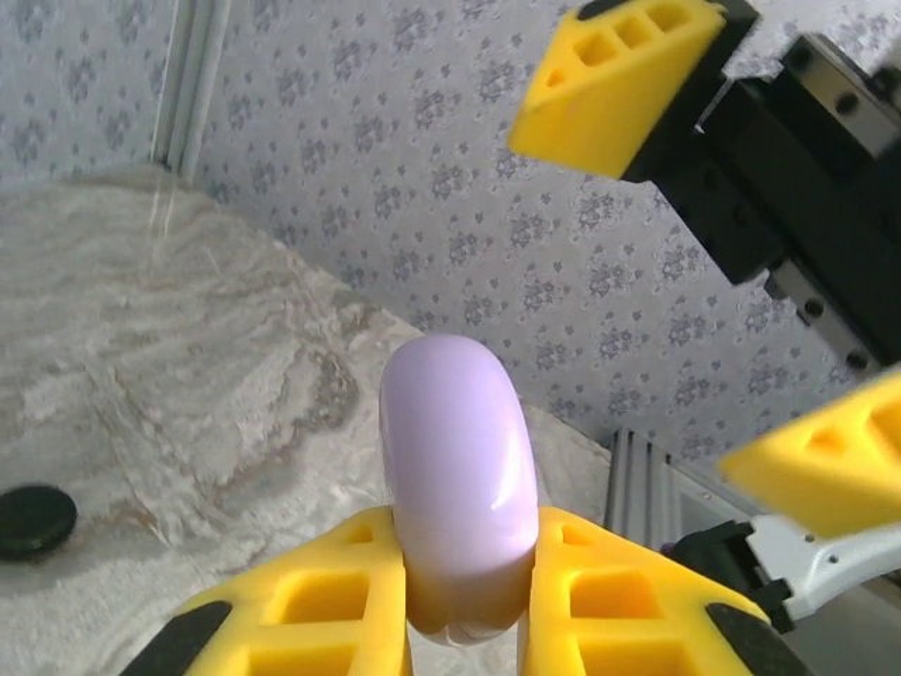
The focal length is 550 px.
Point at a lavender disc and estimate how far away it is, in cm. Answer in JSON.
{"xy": [458, 479], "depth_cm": 7.1}
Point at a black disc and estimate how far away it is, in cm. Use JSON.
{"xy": [35, 518], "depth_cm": 33.0}
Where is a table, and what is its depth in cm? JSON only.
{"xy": [169, 352], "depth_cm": 49.7}
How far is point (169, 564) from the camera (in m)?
0.365
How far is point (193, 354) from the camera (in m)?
0.509
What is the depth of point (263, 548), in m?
0.402
